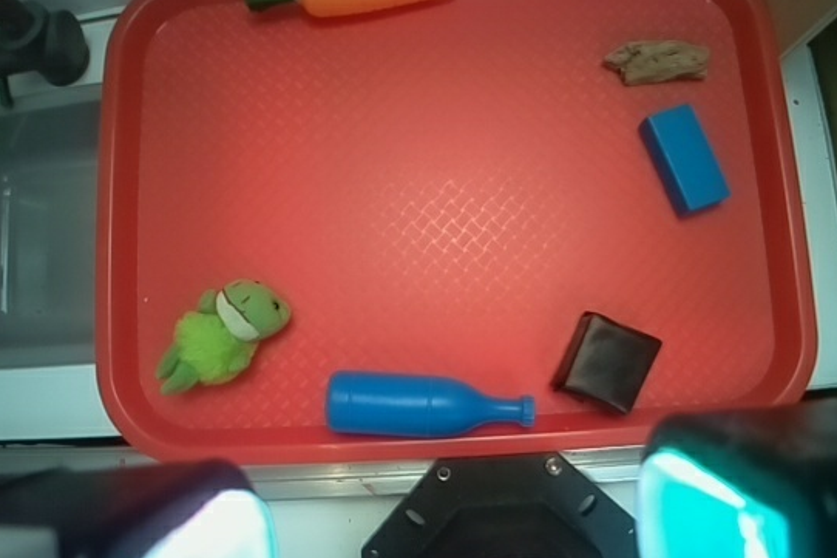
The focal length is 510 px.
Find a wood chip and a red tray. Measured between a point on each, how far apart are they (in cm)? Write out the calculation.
Wood chip: pixel (644, 62), depth ≈ 33.2 cm
Red tray: pixel (431, 172), depth ≈ 32.9 cm
Difference across the image ≈ 16.1 cm
Depth difference = 33.2 - 32.9 = 0.3 cm
Total distance = √(difference across the image² + depth difference²) = √(16.1² + 0.3²) = 16.1 cm
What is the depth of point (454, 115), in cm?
33.3
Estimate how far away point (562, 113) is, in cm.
33.4
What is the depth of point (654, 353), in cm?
30.2
